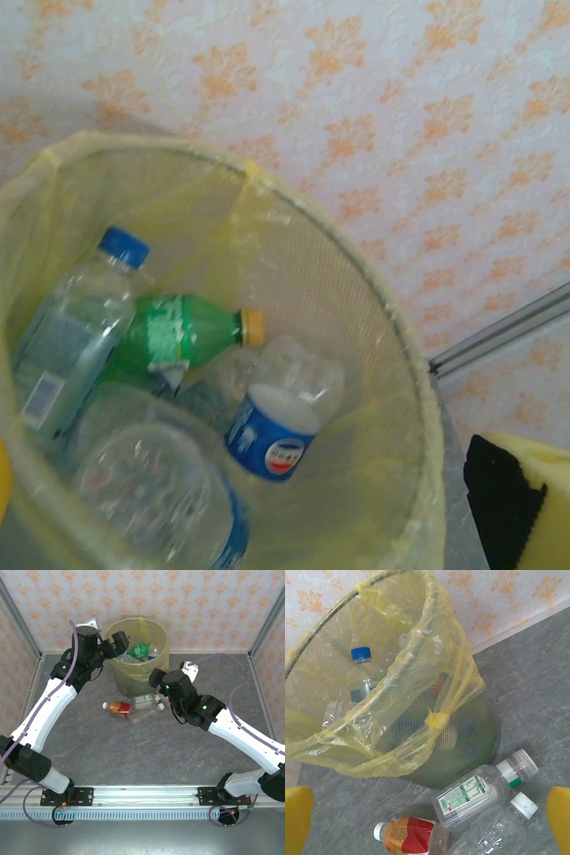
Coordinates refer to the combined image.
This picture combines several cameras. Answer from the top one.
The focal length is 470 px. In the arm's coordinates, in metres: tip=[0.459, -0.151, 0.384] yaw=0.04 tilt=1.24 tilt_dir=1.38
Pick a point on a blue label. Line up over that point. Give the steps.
Blue label: at (275, 431)
Spot straight below the gripper: (91, 542)
Offset right in the image ≈ 0.130 m
Offset up in the image ≈ 0.094 m
Image right, in the arm's axes = (cos(yaw), sin(yaw)) = (cos(0.04), sin(0.04)) = (0.999, 0.040)
Image up, in the arm's axes = (-sin(yaw), cos(yaw)) = (-0.040, 0.999)
Move = offset right * image right + offset up * image up = 0.130 * (0.999, 0.040) + 0.094 * (-0.040, 0.999) = (0.126, 0.099) m
Goal = tip + move = (0.459, -0.151) + (0.126, 0.099) = (0.585, -0.052) m
Distance to move = sqrt(0.126^2 + 0.099^2) = 0.160 m
Lined up to begin with (within 0.02 m)? 0.160 >= 0.02, so no
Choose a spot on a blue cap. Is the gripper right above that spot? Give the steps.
Blue cap: at (124, 247)
Spot straight below the gripper: (91, 542)
Offset right in the image ≈ 0.005 m
Offset up in the image ≈ 0.189 m
Image right, in the arm's axes = (cos(yaw), sin(yaw)) = (cos(0.04), sin(0.04)) = (0.999, 0.040)
Image up, in the arm's axes = (-sin(yaw), cos(yaw)) = (-0.040, 0.999)
Move = offset right * image right + offset up * image up = 0.005 * (0.999, 0.040) + 0.189 * (-0.040, 0.999) = (-0.003, 0.189) m
Goal = tip + move = (0.459, -0.151) + (-0.003, 0.189) = (0.456, 0.038) m
Distance to move = sqrt((-0.003)^2 + 0.189^2) = 0.189 m
Lined up (within 0.02 m)? 0.189 >= 0.02, so no
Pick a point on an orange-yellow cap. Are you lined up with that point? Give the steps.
Orange-yellow cap: at (252, 327)
Spot straight below the gripper: (91, 542)
Offset right in the image ≈ 0.126 m
Offset up in the image ≈ 0.187 m
Image right, in the arm's axes = (cos(yaw), sin(yaw)) = (cos(0.04), sin(0.04)) = (0.999, 0.040)
Image up, in the arm's axes = (-sin(yaw), cos(yaw)) = (-0.040, 0.999)
Move = offset right * image right + offset up * image up = 0.126 * (0.999, 0.040) + 0.187 * (-0.040, 0.999) = (0.118, 0.192) m
Goal = tip + move = (0.459, -0.151) + (0.118, 0.192) = (0.577, 0.041) m
Distance to move = sqrt(0.118^2 + 0.192^2) = 0.225 m
Lined up (within 0.02 m)? 0.225 >= 0.02, so no
